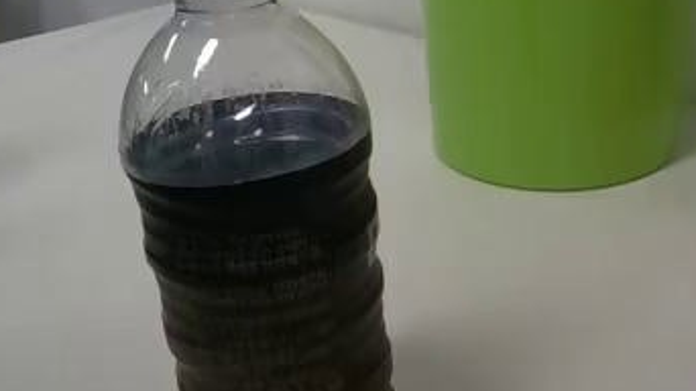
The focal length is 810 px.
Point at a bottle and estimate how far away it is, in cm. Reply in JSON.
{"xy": [249, 163], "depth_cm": 19.4}
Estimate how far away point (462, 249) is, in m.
0.40
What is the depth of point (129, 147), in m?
0.20
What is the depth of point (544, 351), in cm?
32.1
